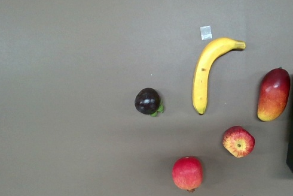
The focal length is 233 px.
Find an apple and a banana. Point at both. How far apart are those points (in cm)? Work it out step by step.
Apple: at (238, 141), depth ≈ 51.8 cm
Banana: at (204, 74), depth ≈ 52.2 cm
Offset across the image ≈ 16.9 cm
Depth offset = 52.2 − 51.8 = 0.4 cm
Total distance = √(offset across the image² + depth offset²) = √(16.9² + 0.4²) = 16.9 cm
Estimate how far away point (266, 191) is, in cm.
59.5
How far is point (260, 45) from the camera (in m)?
0.535
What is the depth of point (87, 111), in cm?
59.7
